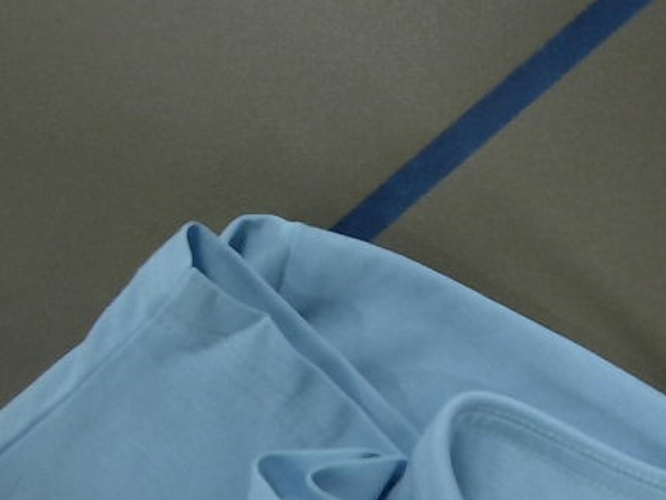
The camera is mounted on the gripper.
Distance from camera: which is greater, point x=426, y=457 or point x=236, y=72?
point x=236, y=72
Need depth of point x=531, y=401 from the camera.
It's 7.4 in away.
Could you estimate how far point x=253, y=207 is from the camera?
The camera is 8.0 in from point x=253, y=207.
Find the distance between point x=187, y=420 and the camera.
Depth: 7.8 in.
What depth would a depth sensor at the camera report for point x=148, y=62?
Close to 8.3 in.
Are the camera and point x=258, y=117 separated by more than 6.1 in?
yes
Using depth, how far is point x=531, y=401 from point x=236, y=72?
I get 4.8 in.
